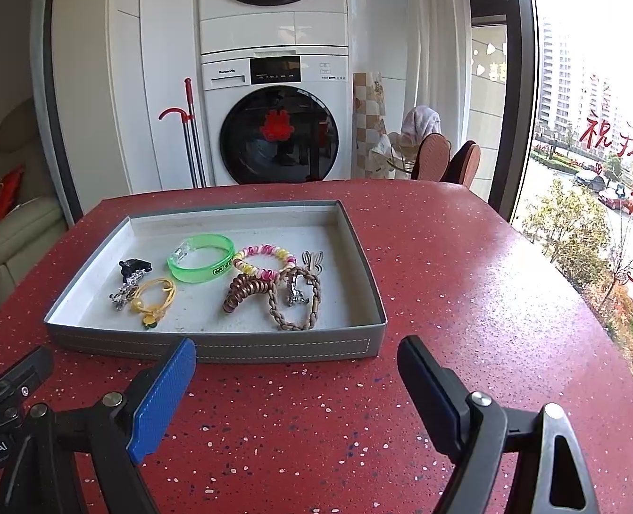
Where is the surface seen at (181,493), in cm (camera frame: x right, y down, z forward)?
(-7.5, 13.7, 11.2)

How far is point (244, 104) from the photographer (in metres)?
1.012

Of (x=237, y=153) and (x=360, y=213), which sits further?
(x=237, y=153)

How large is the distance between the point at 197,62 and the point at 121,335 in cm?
114.9

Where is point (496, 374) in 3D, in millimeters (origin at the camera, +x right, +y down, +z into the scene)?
(144, 91, 183)

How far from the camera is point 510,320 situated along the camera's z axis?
0.751 ft

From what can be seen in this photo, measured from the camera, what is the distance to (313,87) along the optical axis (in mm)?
1010

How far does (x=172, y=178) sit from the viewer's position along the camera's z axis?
1.158 m

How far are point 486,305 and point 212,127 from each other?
114.8 cm

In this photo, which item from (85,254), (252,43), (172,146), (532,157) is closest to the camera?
(85,254)

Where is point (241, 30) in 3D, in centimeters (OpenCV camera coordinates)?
(-26.7, -87.4, 83.4)

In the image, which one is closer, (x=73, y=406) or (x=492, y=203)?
(x=73, y=406)

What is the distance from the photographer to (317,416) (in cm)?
16.6

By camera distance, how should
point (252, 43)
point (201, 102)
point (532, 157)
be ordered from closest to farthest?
1. point (532, 157)
2. point (252, 43)
3. point (201, 102)

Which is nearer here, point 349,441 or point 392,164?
point 349,441

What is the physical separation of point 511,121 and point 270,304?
0.981 m

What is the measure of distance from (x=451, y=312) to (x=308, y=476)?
0.186 m

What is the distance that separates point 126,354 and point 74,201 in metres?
1.060

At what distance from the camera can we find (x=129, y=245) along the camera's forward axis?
0.329 m

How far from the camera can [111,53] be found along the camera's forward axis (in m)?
0.585

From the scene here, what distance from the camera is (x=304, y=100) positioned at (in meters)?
1.035

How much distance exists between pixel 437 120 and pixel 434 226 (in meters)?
0.706

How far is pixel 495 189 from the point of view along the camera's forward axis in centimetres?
89.4
